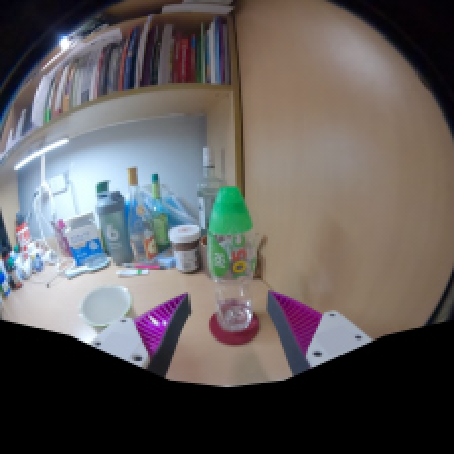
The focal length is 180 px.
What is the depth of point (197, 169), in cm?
74.0
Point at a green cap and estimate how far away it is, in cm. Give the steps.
Position in the image: (230, 215)
Opposite edges: (231, 187), (231, 234)
Apparent span = 234 - 187 = 47 px
Physical span ~ 5.3 cm
Depth = focal length * physical span / apparent span = 180 * 5.3 / 47 = 20.3 cm
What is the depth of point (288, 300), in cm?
12.4
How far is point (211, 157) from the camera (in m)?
0.449
